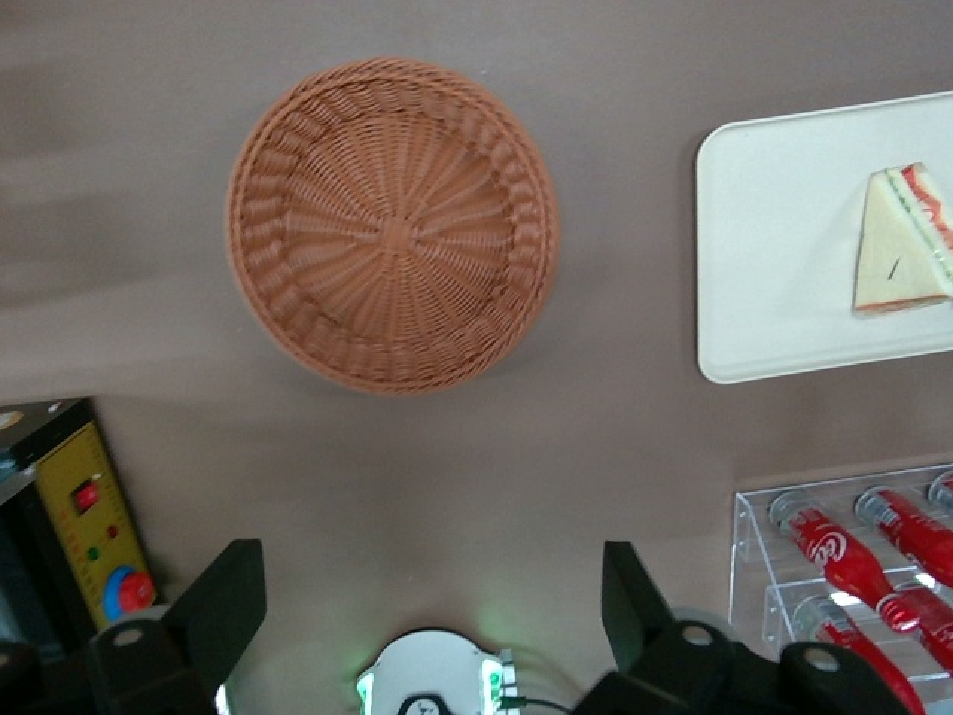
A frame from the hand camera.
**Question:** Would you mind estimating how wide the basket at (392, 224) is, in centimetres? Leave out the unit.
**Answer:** 28.6

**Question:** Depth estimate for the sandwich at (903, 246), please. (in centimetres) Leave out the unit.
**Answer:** 54.1

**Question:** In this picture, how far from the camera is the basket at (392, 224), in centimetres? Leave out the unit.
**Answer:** 54.4

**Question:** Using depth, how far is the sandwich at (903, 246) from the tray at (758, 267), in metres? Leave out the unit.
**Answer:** 0.124

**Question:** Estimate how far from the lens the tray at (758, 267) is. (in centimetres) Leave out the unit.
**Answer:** 59.4

